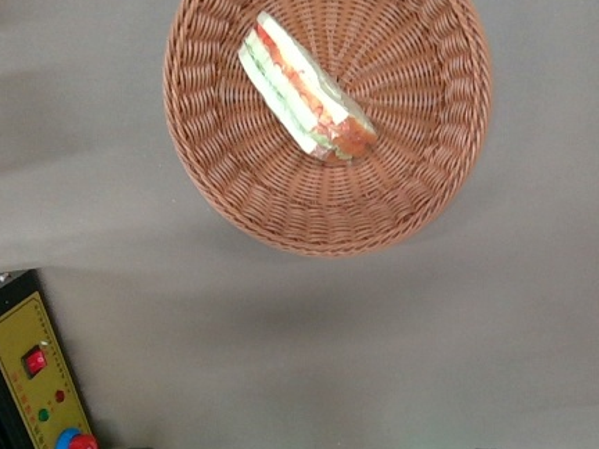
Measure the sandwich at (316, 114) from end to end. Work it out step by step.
Real size ≈ 14.8 cm
Endpoints: (245, 38), (357, 157)
Size in the image = sqrt((357 - 245)^2 + (157 - 38)^2) = 163 px
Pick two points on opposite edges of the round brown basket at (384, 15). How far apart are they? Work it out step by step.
Real size ≈ 29.2 cm
Endpoints: (165, 101), (490, 101)
Size in the image = 490 - 165 = 325 px
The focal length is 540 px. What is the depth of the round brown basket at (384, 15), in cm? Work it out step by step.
Distance = focal length * real size / size in the image = 540 * 29.2 / 325 = 48.5 cm
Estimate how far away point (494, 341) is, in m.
0.636
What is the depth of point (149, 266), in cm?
59.3
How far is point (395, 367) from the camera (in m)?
0.647
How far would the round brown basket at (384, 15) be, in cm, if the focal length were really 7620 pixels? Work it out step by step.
Distance = focal length * real size / size in the image = 7620 * 29.2 / 325 = 684.6 cm
